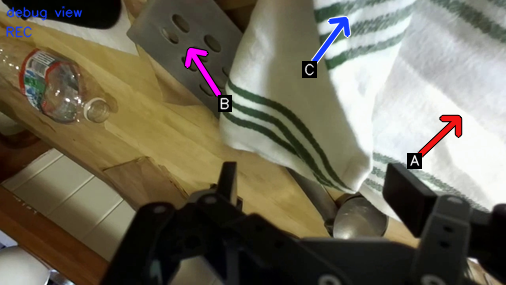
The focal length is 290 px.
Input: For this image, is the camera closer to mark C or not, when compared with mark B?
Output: yes
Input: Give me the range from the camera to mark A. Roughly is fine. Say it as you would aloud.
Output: seventeen centimetres
